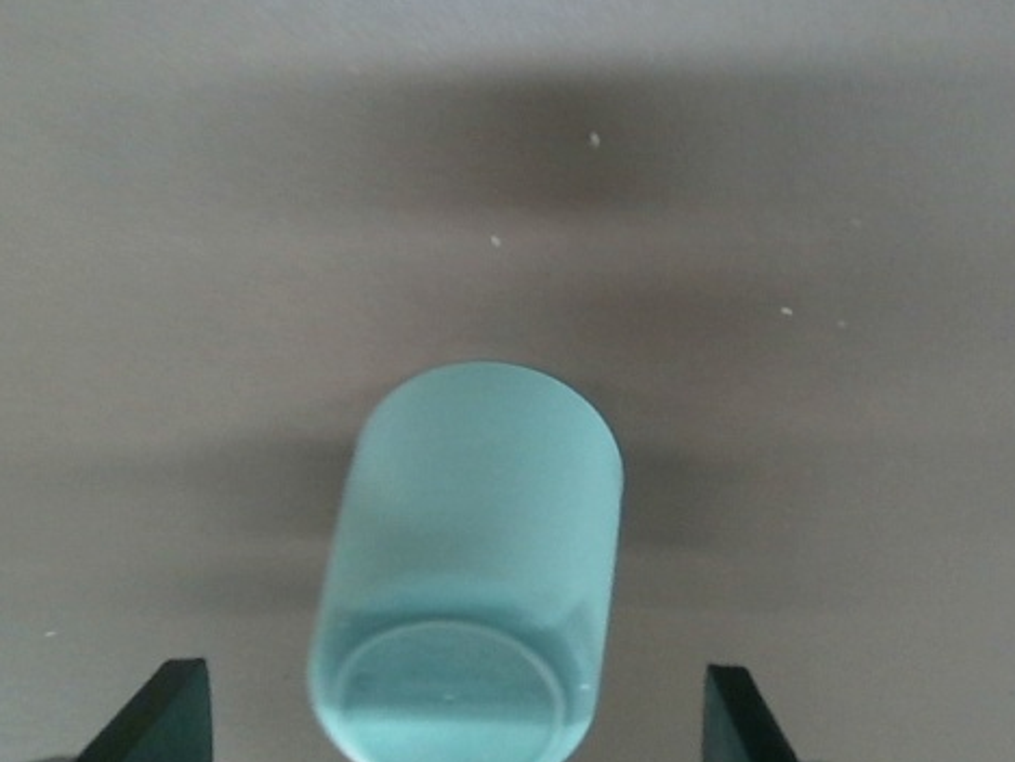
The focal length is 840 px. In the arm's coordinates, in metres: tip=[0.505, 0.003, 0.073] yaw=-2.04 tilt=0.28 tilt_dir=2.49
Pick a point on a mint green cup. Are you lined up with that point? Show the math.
Mint green cup: at (466, 583)
Spot straight below the gripper: (465, 684)
Gap right in the image ≈ 0.002 m
Gap up in the image ≈ 0.027 m
Image right, in the arm's axes = (cos(yaw), sin(yaw)) = (cos(-2.04), sin(-2.04)) = (-0.452, -0.892)
Image up, in the arm's axes = (-sin(yaw), cos(yaw)) = (0.892, -0.452)
Move = gap right × image right + gap up × image up = 0.002 × (-0.452, -0.892) + 0.027 × (0.892, -0.452) = (0.023, -0.014) m
Target = tip + move = (0.505, 0.003) + (0.023, -0.014) = (0.528, -0.011) m
Length of the move = √(0.023² + (-0.014)²) = 0.027 m
Lined up (within 0.02 m)? 0.027 ≥ 0.02, so no
